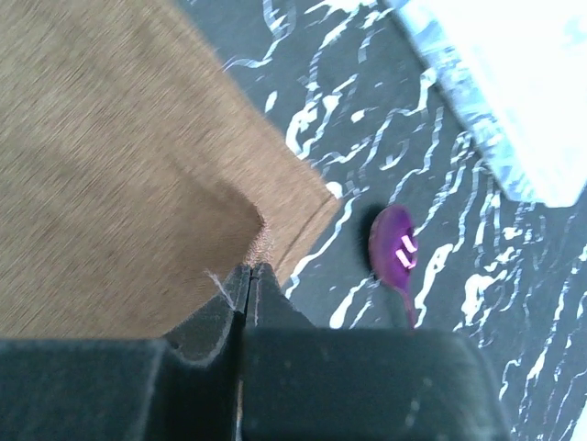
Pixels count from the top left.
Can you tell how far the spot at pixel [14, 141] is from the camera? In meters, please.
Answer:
Depth: 0.152 meters.
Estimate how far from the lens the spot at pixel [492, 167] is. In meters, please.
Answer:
0.309 meters or so.
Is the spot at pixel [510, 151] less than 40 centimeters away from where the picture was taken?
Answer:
Yes
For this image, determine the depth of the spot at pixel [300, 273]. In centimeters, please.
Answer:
It's 23.1 centimeters away.
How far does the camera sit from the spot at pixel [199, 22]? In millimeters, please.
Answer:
Around 189 millimeters.
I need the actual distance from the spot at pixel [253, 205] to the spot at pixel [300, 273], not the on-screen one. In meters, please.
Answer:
Estimated: 0.051 meters.
